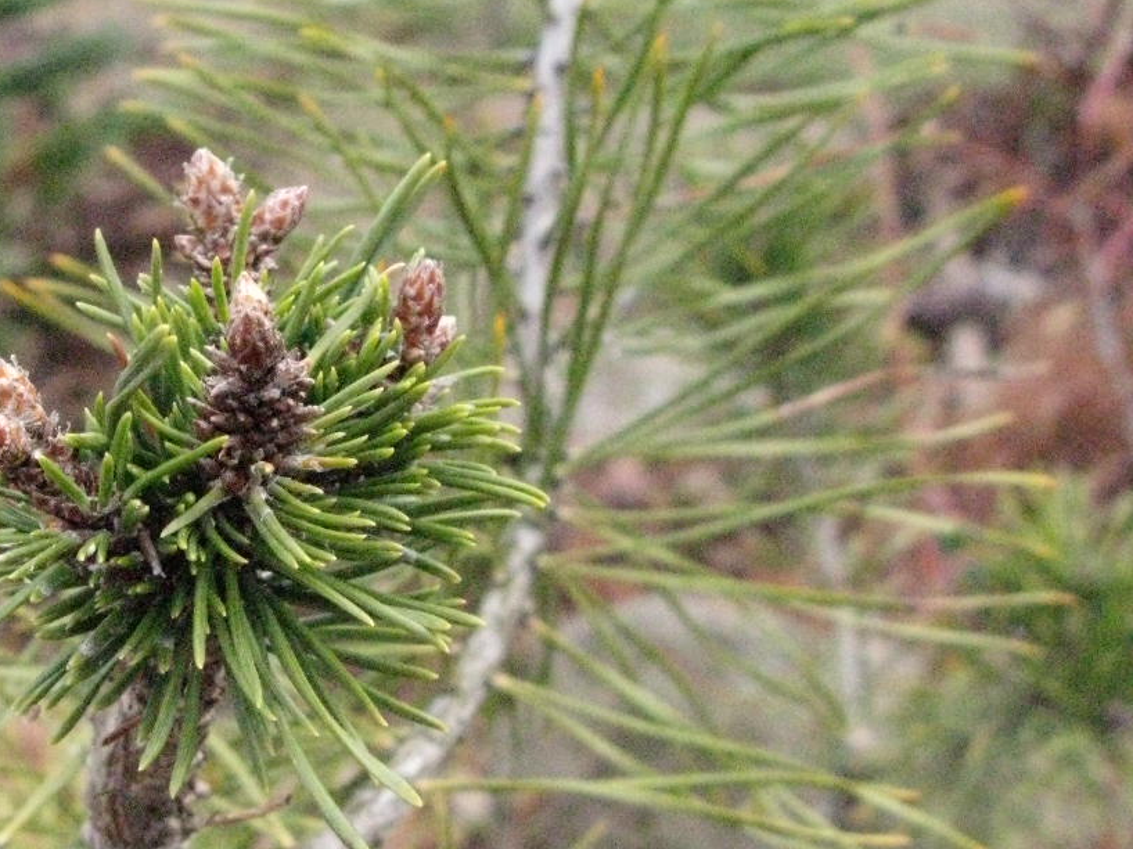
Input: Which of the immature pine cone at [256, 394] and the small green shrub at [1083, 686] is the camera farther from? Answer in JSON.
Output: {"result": "small green shrub"}
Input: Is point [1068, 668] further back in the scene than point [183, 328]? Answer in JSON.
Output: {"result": true}
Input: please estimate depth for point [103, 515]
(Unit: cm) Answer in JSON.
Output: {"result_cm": 20.2}
